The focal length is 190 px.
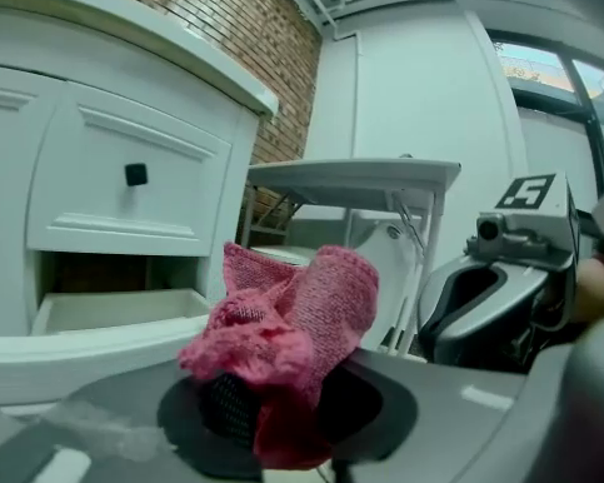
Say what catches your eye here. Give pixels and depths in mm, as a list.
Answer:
- cloth [290,327]: 71 mm

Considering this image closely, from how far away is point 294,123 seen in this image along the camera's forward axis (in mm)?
1211

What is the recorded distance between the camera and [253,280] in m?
0.11

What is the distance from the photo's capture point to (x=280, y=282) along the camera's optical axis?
0.362ft

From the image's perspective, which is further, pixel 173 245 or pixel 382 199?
pixel 382 199

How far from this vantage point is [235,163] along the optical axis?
34.3 centimetres

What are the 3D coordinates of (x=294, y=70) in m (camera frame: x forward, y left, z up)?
(1.127, 0.017, 1.271)

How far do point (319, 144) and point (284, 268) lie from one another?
4.614 ft

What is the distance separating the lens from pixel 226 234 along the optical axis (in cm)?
35.5

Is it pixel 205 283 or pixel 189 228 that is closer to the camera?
pixel 189 228

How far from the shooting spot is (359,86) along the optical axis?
3.911 ft

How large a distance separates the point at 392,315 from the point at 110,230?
2.372ft

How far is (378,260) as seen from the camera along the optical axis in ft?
1.89

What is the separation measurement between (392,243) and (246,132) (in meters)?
0.52

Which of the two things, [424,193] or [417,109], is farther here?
[417,109]

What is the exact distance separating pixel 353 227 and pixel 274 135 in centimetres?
74.2

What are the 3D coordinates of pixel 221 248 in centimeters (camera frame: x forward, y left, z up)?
(34.9, 15.7, -1.4)

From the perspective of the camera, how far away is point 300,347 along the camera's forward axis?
65 millimetres
